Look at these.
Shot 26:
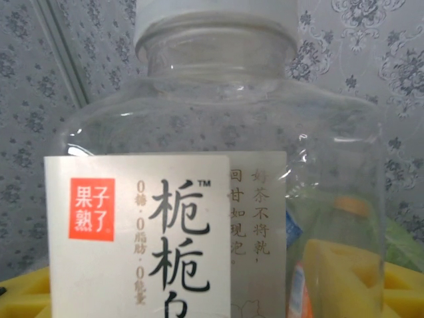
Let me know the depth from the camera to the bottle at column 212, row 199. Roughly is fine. 47 mm
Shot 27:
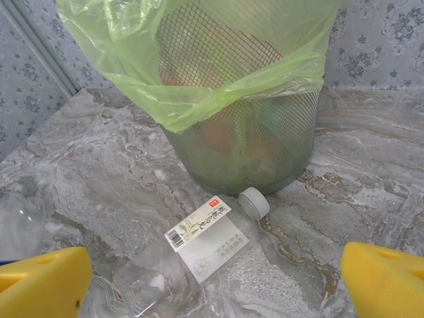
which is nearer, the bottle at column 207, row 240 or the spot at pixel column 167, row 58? the spot at pixel column 167, row 58
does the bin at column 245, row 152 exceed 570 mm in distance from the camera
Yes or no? no
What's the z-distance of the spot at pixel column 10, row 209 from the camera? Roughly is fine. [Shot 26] 603 mm
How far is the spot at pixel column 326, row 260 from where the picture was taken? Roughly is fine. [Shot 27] 289 mm
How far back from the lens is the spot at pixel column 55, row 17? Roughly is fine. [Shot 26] 555 mm
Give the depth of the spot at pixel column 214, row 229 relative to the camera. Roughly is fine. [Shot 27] 343 mm
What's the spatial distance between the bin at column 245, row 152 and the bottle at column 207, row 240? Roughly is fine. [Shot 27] 126 mm
